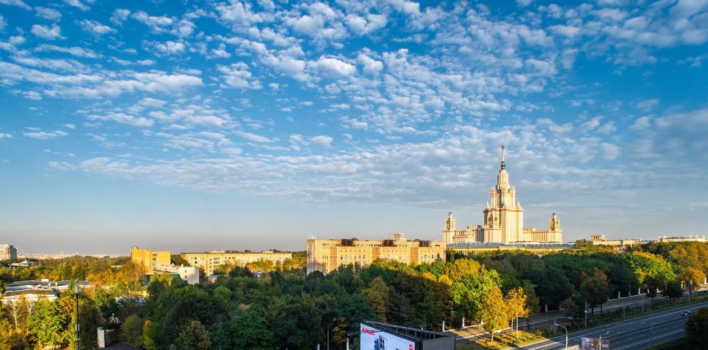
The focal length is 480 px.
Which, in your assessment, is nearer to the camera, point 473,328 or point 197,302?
point 197,302

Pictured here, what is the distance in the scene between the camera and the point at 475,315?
235 ft

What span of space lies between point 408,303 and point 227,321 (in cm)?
2673

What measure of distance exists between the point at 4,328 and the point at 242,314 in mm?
34582

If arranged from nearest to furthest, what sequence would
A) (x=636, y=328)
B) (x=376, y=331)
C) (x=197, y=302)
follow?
1. (x=376, y=331)
2. (x=197, y=302)
3. (x=636, y=328)

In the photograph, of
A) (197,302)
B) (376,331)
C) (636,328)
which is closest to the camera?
(376,331)

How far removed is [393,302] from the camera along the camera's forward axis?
7025cm

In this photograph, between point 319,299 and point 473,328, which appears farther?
point 473,328

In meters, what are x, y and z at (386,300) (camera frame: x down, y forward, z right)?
(17.98, 68.81, 4.72)

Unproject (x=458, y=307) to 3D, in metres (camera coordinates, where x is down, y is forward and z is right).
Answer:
(21.29, 77.06, 16.76)

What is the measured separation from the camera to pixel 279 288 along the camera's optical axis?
75.6 metres

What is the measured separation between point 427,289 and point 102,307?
53.4m

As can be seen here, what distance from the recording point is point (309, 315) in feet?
198

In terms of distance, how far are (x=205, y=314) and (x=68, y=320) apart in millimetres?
24774

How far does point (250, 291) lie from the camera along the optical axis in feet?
254

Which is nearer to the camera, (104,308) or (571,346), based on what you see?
(571,346)

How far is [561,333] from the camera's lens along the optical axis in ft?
237

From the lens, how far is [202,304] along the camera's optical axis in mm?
59156

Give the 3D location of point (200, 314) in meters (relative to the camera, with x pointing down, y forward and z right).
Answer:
(17.04, 58.72, -18.80)

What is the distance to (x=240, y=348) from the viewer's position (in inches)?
2183

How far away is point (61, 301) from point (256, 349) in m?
33.6

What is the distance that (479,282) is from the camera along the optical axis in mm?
79750

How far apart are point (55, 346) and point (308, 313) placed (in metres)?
38.4
